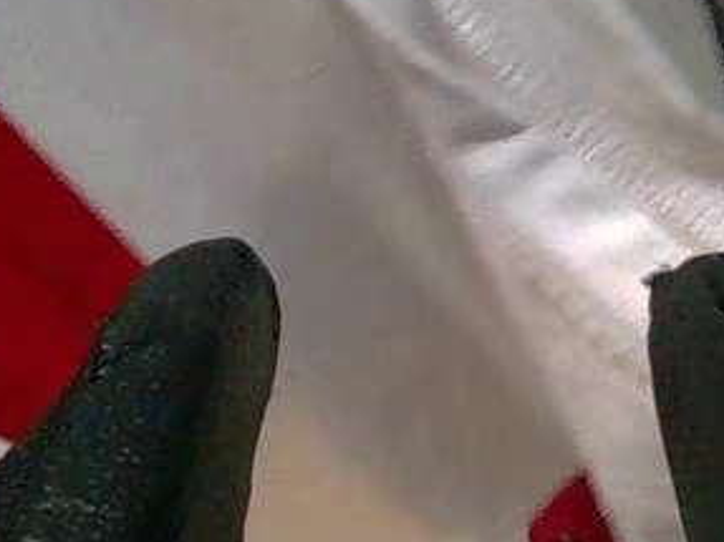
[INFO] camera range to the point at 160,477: 6.4 cm
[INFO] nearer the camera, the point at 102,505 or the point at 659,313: the point at 102,505
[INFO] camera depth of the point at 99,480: 6.2 cm
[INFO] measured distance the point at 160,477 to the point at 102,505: 0.4 cm
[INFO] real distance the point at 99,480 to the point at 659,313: 6.1 cm
